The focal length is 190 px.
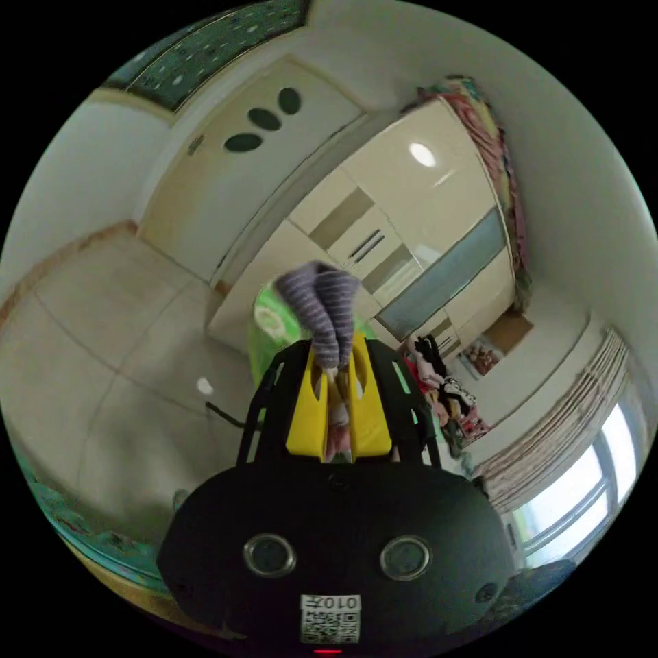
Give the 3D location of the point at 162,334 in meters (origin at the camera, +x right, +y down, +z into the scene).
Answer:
(-1.058, -0.007, 0.930)

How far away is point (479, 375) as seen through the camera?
6.946 ft

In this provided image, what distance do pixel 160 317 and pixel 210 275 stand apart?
0.69 metres

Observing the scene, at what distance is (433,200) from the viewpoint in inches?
38.40

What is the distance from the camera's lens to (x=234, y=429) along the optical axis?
0.96 m

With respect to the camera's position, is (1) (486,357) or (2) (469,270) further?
(1) (486,357)

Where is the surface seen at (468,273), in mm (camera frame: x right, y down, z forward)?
(1244, -555, 1427)

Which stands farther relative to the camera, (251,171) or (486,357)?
(486,357)

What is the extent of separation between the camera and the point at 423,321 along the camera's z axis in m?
1.65

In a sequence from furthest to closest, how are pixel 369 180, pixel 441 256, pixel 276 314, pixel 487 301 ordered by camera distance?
1. pixel 487 301
2. pixel 441 256
3. pixel 369 180
4. pixel 276 314

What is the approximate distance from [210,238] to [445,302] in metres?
2.16

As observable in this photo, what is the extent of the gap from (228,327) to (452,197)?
5.993 ft

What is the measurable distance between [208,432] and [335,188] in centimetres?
147.1

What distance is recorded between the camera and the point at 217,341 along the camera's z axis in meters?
1.29

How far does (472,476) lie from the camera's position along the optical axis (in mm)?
1413

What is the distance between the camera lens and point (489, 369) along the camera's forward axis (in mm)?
2047

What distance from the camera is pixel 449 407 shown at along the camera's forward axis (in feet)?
5.89

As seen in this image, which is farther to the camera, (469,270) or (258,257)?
(469,270)

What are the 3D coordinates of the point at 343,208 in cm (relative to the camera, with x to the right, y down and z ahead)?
(7.1, -70.3, 93.7)

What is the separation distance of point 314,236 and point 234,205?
33.93 inches

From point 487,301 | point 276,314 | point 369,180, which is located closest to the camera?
point 276,314

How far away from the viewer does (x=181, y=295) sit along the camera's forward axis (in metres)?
1.24

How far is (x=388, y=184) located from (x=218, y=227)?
1.34 metres
